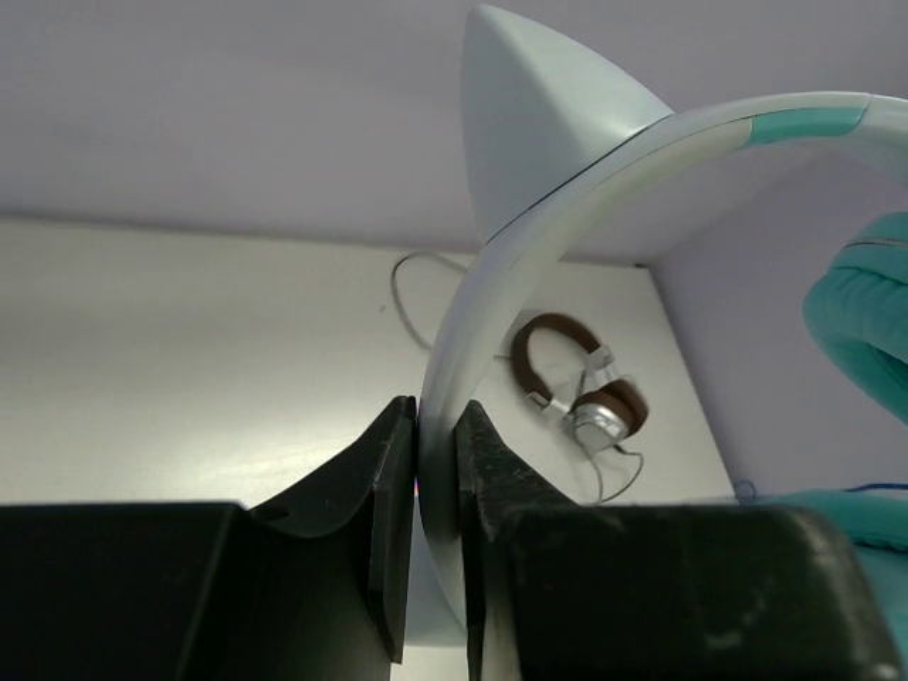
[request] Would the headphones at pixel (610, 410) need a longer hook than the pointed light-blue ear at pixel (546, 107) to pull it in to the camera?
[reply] yes
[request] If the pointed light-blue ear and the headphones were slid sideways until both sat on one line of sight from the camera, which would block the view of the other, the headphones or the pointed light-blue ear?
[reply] the pointed light-blue ear
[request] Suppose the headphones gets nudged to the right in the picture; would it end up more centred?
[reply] no
